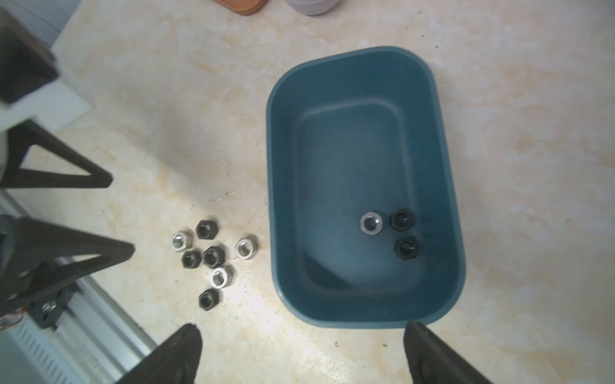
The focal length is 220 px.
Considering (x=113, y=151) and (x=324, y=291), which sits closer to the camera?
(x=324, y=291)

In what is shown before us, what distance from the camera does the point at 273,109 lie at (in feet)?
0.741

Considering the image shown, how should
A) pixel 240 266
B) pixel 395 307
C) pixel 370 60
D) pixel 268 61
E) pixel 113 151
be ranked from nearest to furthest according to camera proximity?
pixel 395 307, pixel 370 60, pixel 240 266, pixel 268 61, pixel 113 151

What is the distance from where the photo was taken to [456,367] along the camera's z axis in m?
0.066

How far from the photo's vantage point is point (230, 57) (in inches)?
12.77

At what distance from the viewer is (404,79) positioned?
232 millimetres

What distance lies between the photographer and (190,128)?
1.055 ft

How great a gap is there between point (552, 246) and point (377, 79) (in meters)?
0.238

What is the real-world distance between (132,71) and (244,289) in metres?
0.384

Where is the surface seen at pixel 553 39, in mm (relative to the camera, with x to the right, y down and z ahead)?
(278, -172, 240)

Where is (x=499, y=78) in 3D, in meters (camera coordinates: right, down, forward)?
(0.223, -0.135, 0.245)

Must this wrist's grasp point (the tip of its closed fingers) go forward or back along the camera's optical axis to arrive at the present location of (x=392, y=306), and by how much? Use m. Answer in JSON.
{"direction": "forward", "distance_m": 0.110}

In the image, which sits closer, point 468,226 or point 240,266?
point 468,226

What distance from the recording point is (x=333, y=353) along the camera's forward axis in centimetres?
24.0

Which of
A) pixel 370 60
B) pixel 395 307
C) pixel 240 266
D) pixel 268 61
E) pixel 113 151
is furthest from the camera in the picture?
pixel 113 151

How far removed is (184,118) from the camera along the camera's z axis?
1.069ft

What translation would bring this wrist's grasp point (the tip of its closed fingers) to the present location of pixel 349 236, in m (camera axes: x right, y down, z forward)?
(0.053, -0.016, 0.157)

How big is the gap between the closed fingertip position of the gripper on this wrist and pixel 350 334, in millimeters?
174

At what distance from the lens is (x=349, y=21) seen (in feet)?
0.961

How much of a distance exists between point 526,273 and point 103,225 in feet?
1.774

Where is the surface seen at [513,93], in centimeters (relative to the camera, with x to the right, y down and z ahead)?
(23.4, -11.6, 24.0)

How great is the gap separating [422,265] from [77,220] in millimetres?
497

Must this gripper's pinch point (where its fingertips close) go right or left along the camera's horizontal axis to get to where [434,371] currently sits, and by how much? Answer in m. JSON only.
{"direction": "right", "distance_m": 0.043}

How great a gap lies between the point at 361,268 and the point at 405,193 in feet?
0.311

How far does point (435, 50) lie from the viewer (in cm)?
26.4

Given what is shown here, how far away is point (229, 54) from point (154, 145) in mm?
171
